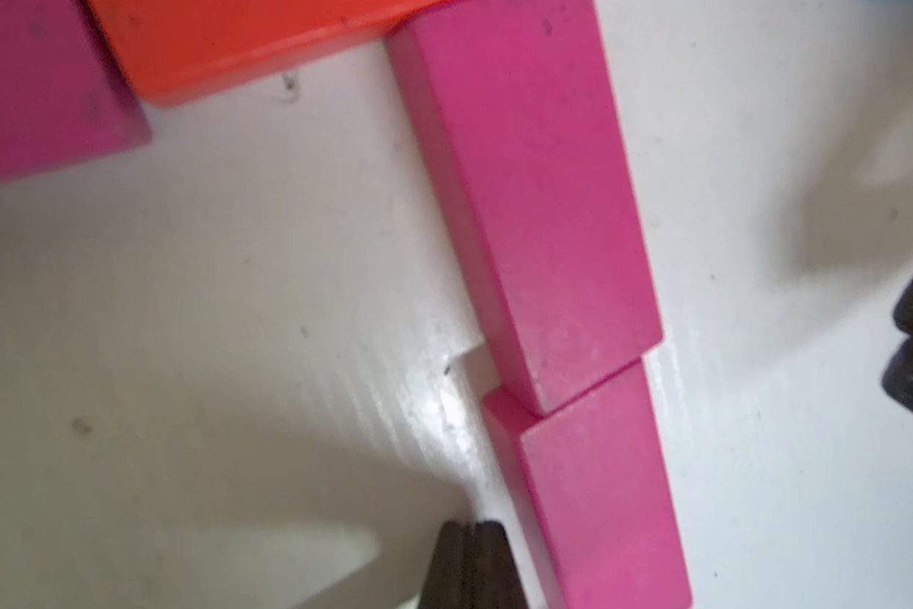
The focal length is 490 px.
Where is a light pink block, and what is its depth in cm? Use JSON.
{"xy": [498, 59], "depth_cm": 6.9}
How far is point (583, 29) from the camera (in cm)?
7.2
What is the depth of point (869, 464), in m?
0.149
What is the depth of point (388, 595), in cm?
9.2
